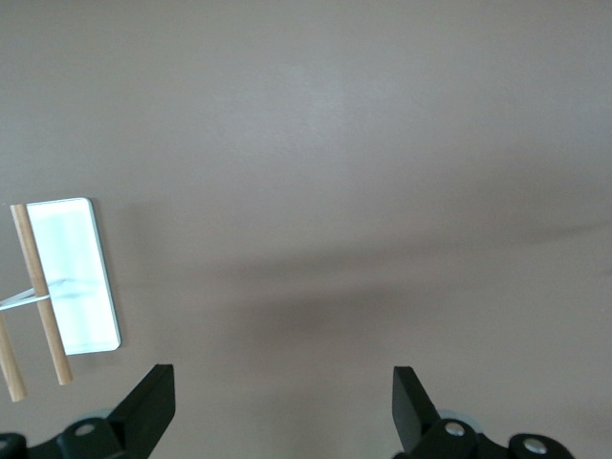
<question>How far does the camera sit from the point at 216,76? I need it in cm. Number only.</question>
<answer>51.2</answer>
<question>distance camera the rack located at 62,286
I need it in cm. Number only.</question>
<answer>56.5</answer>
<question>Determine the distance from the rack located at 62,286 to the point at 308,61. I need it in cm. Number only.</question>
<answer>49.7</answer>
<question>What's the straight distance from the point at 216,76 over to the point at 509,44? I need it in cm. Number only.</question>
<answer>40.1</answer>
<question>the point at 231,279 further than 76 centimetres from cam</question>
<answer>no</answer>
